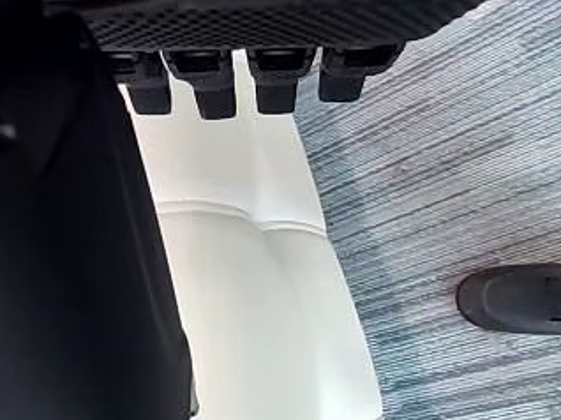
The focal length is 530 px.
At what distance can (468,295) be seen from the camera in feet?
2.10

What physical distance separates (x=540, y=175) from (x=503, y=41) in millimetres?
162

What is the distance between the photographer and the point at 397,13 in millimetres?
70

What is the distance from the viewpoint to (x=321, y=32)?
78mm

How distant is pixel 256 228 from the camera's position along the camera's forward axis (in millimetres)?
355

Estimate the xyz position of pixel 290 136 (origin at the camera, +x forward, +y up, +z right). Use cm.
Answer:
(41.8, 5.8, 0.8)

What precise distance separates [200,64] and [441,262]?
60.8cm

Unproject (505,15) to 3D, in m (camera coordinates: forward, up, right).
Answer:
(0.647, 0.229, 0.262)

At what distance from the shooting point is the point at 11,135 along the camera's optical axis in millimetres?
48

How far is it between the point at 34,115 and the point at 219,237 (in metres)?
0.29

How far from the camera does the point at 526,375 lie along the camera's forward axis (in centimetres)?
63.5

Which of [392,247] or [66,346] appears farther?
[392,247]

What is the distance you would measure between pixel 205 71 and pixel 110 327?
0.07m

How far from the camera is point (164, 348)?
7.6cm

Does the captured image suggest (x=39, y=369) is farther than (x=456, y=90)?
No

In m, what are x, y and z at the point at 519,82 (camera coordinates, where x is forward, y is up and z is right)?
(0.635, 0.147, 0.271)

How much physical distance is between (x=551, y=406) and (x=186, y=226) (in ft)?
1.63

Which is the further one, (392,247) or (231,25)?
(392,247)

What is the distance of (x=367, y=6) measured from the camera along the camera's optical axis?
0.221ft

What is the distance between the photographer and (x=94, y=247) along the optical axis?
0.06 m
